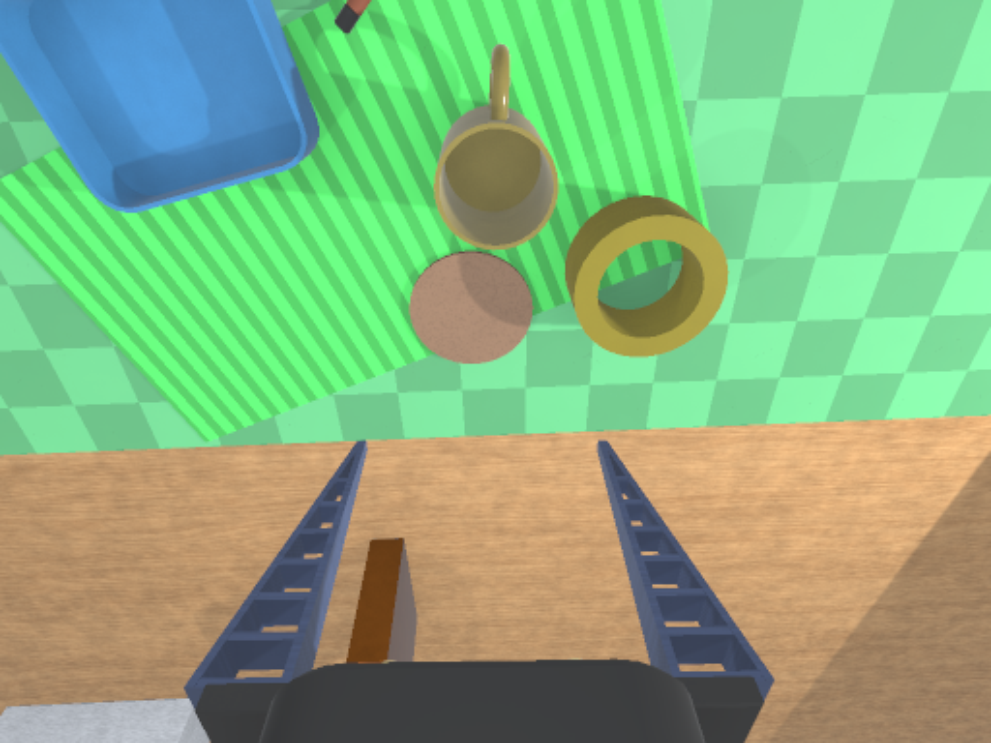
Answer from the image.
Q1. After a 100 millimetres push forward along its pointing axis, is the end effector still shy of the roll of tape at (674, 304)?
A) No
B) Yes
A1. B

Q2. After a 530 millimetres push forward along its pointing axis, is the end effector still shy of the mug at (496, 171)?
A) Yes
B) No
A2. B

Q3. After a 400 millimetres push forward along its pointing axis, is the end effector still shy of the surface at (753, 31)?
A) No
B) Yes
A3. A

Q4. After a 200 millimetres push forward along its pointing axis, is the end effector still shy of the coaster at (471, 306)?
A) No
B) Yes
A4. B

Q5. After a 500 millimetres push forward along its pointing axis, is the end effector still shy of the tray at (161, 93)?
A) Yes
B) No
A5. B

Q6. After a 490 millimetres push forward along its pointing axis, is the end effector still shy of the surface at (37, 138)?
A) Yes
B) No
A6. B

